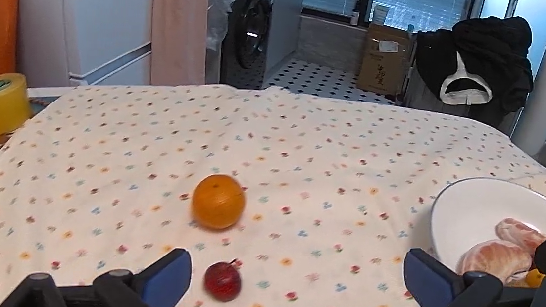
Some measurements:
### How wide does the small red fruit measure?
26 millimeters

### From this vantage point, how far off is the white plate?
318 millimeters

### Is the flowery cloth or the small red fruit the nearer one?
the small red fruit

